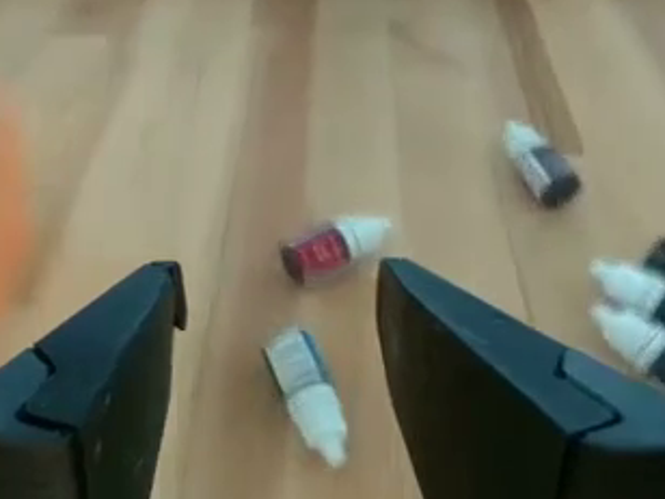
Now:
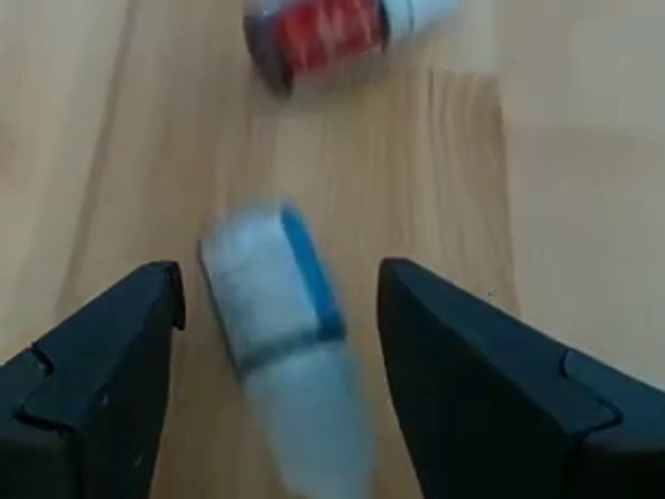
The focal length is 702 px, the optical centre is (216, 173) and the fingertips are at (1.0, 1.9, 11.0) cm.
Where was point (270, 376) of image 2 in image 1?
[298, 397]
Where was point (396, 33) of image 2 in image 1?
[352, 256]
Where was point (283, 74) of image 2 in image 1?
[300, 274]
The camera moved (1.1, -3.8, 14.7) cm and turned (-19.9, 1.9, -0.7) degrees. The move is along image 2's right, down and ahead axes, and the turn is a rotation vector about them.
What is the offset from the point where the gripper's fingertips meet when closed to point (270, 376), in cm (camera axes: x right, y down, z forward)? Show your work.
Same point in image 1: (298, 397)
Lens distortion: small
Without the rotation = (298, 397) rotated by (19.9, -1.9, 0.7) degrees = (270, 146)
Disparity in y = 146 - 376 = -230 px
Pixels from centre = 146 - 173 = -27 px
Depth = (focal length * move down - pixels from centre * move ahead) / disparity = (702 * (-3.8) - (-27) * 14.7) / (-230) = (-2667.6 - (-396.9)) / (-230) = -2270.7 / (-230) = 9.9 cm
Right of the camera = (x - centre x) * depth / focal length = (270 - 216) * 9.9 / 702 = 0.8 cm
Down from the camera = (y - centre y) * depth / focal length = (376 - 173) * 9.9 / 702 = 2.9 cm
From the fingertips = (right, down, depth) - fingertips = (0.8, 2.9, 9.9) - (1.0, 1.9, 11.0) = (-0.2, 1.0, -1.1) cm
If I closed now, would that point be between the fingertips? yes
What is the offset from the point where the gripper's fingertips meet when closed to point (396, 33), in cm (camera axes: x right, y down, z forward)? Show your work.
Same point in image 1: (352, 256)
Lens distortion: small
Without the rotation = (352, 256) rotated by (19.9, -1.9, 0.7) degrees = (331, 11)
Disparity in x = 331 - 396 = -65 px
Pixels from centre = 331 - 216 = 115 px
Depth = (focal length * move right - pixels from centre * move ahead) / disparity = (702 * 1.1 - 115 * 14.7) / (-65) = (772.2 - 1690.5) / (-65) = -918.3 / (-65) = 14.1 cm
Right of the camera = (x - centre x) * depth / focal length = (396 - 216) * 14.1 / 702 = 3.6 cm
Down from the camera = (y - centre y) * depth / focal length = (33 - 173) * 14.1 / 702 = -2.8 cm
From the fingertips = (right, down, depth) - fingertips = (3.6, -2.8, 14.1) - (1.0, 1.9, 11.0) = (2.6, -4.7, 3.1) cm
If I closed now, would that point be between the fingertips? no
